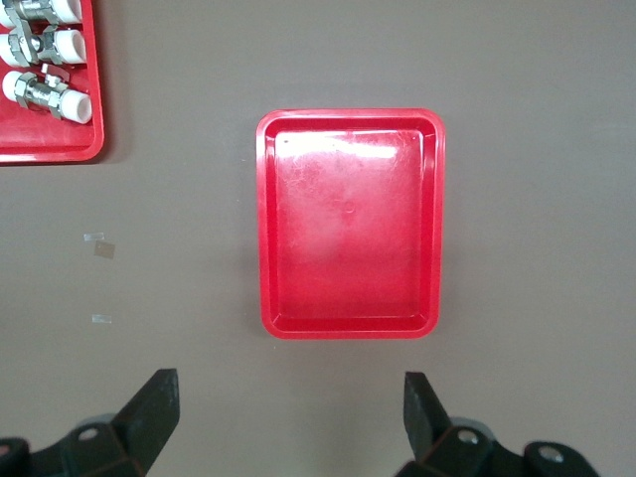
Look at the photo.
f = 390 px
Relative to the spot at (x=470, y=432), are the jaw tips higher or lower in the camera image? higher
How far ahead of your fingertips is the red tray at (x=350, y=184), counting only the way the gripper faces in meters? 0.419
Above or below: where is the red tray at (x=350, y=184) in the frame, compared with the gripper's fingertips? above
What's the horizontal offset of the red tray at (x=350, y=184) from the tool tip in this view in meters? 0.059 to the right
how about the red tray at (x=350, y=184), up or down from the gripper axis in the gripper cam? up
